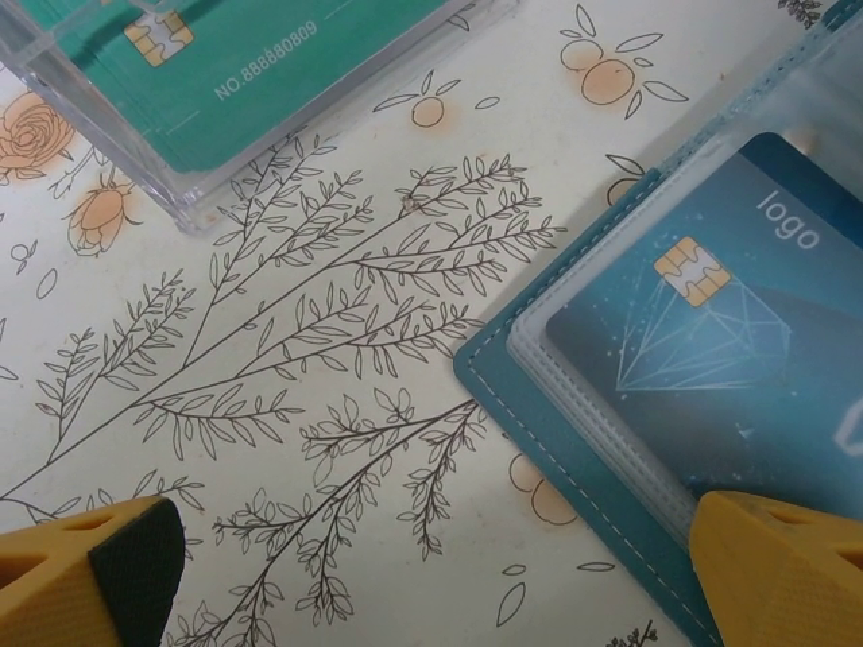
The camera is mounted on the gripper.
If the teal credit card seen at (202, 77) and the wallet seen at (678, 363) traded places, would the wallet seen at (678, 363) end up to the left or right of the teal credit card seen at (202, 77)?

left

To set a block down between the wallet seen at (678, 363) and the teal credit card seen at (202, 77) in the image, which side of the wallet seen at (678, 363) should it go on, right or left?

left

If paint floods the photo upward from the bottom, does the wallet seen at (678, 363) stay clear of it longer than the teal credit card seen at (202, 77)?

no

